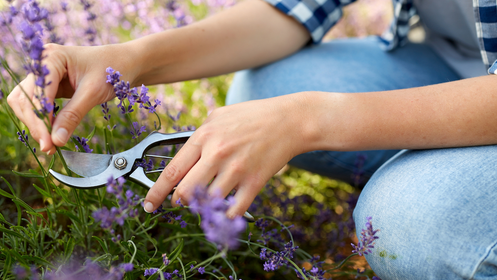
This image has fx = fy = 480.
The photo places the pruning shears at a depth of 45.6 centimeters.
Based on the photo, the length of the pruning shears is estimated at 20.0 centimeters.
